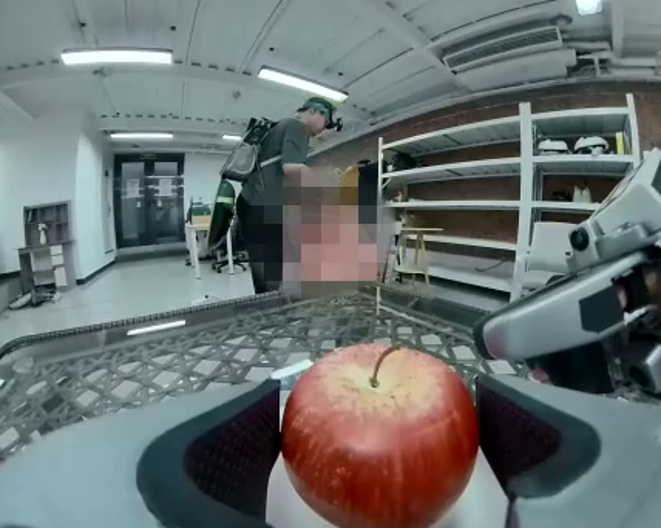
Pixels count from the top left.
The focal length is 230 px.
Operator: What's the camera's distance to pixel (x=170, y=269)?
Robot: approx. 407.6 centimetres
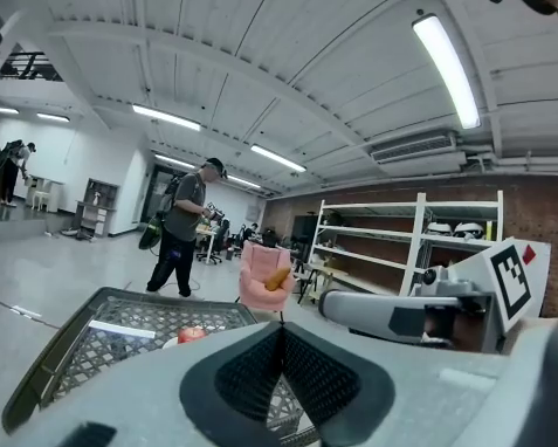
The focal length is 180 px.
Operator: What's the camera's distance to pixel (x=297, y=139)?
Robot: approx. 336.1 centimetres
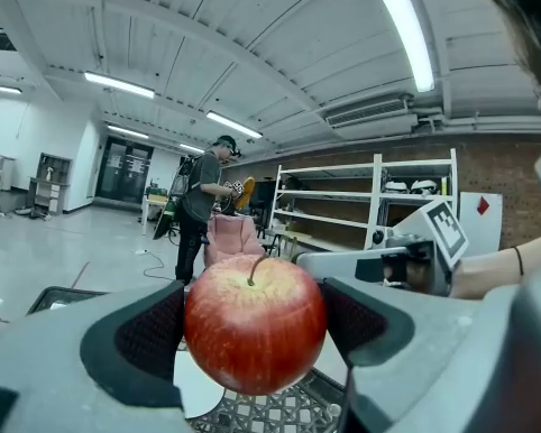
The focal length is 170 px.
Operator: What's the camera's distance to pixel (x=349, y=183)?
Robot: approx. 315.4 centimetres
